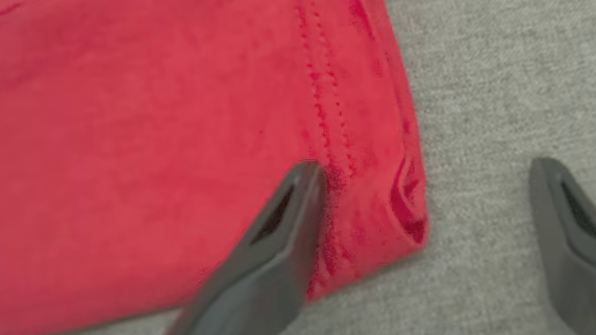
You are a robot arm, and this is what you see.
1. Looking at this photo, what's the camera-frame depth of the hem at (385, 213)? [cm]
9.4 centimeters
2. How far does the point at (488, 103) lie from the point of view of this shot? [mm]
104 millimeters
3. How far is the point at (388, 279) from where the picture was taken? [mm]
95 millimeters
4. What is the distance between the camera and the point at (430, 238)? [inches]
3.8 inches
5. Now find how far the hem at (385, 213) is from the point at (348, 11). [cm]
5.3 centimeters
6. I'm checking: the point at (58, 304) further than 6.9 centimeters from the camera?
Yes
